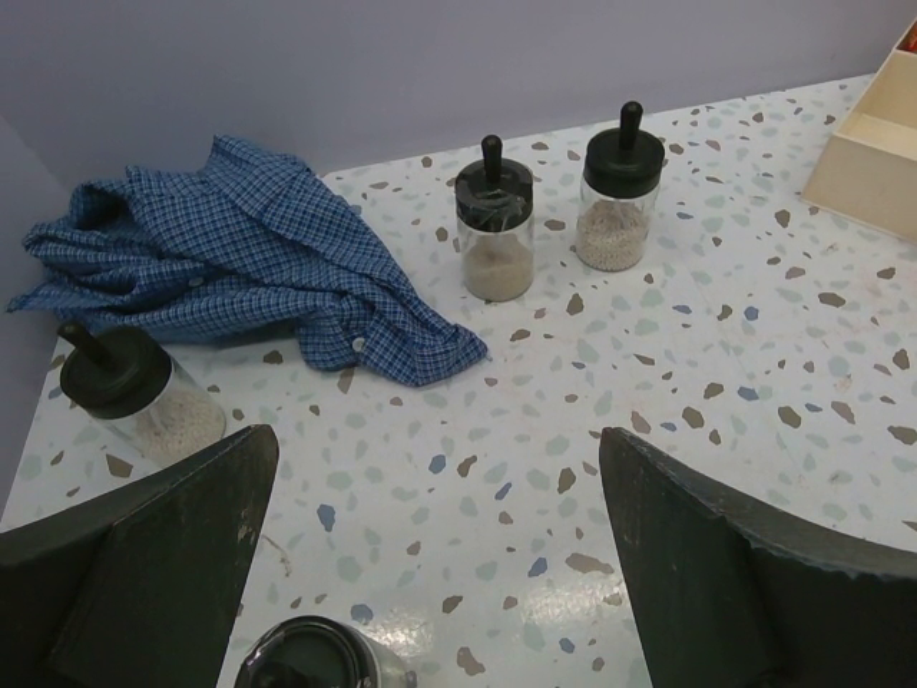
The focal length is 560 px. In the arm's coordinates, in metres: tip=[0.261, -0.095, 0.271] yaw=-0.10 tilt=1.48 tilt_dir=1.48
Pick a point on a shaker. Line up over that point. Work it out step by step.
Shaker: at (119, 373)
Going straight down, the gripper lands at: (492, 626)
Error right in the image ≈ -0.235 m
Error up in the image ≈ 0.137 m
Image right, in the arm's axes = (cos(yaw), sin(yaw)) = (cos(-0.10), sin(-0.10)) = (0.995, -0.100)
Image up, in the arm's axes = (-sin(yaw), cos(yaw)) = (0.100, 0.995)
Move = error right × image right + error up × image up = -0.235 × (0.995, -0.100) + 0.137 × (0.100, 0.995) = (-0.220, 0.160) m
Target = tip + move = (0.261, -0.095) + (-0.220, 0.160) = (0.041, 0.065) m
Distance to move = √((-0.220)² + 0.160²) = 0.272 m
Lined up before moving (within 0.02 m)? 0.272 ≥ 0.02, so no
